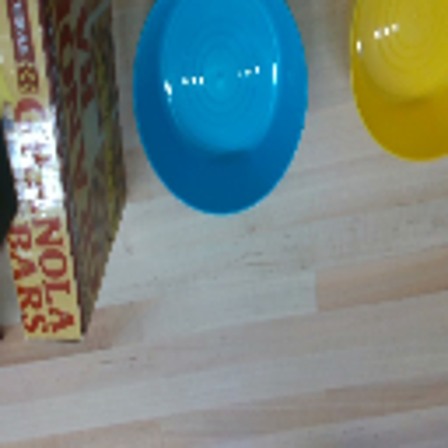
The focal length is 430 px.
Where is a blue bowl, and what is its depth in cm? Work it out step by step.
Pixel: (218, 96)
Edges: (134, 106), (306, 106)
Size in pixels = 306 − 134 = 172 px
Physical size ≈ 12.1 cm
Distance from the camera = focal length × physical size ÷ size in pixels = 430 × 12.1 ÷ 172 = 30.2 cm
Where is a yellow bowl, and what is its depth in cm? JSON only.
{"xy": [407, 71], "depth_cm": 32.9}
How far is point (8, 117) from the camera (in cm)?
21.5
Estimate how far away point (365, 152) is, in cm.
35.4
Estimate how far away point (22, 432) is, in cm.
46.2
